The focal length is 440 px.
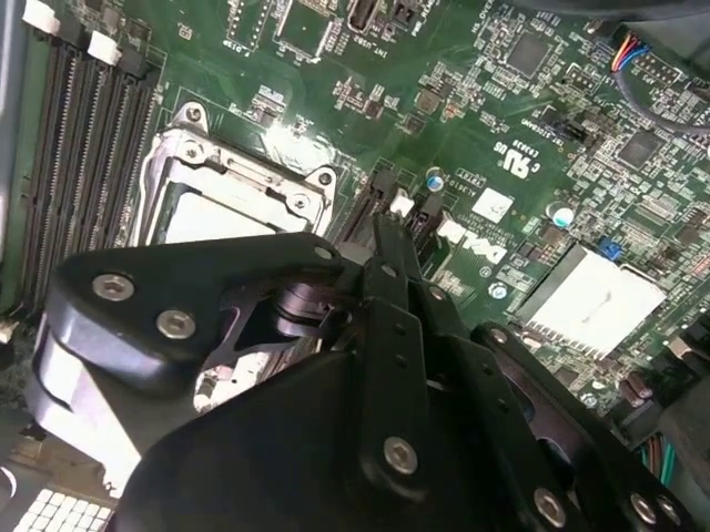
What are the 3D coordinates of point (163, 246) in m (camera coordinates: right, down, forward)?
(-0.039, -0.003, 0.089)

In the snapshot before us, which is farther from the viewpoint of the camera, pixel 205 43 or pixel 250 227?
pixel 250 227

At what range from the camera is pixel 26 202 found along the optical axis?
189 millimetres

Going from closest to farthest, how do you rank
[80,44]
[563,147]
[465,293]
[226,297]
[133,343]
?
[133,343] < [226,297] < [80,44] < [563,147] < [465,293]

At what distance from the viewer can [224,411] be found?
0.068m

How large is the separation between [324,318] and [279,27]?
10.6cm

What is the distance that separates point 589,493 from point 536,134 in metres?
0.126

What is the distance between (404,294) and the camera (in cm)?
12.0

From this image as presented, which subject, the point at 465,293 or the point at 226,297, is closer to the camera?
the point at 226,297

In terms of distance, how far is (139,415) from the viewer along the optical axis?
2.69 inches

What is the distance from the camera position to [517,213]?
0.183 metres

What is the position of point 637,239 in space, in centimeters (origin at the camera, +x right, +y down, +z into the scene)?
(12.2, -1.0, 18.7)

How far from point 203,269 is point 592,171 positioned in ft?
0.511

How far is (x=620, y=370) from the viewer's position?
0.726ft

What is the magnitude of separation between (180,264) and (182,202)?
10.2cm

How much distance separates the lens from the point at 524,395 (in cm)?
11.0

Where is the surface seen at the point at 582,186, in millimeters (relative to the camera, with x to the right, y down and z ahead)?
(93, -31, 176)

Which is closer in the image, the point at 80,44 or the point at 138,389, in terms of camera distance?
the point at 138,389

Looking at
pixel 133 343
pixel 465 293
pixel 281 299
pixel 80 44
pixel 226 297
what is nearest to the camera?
pixel 133 343

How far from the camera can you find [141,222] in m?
0.189

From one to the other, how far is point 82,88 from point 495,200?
166 millimetres

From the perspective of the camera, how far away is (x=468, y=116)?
0.165 m

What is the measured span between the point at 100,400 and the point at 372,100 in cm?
13.5
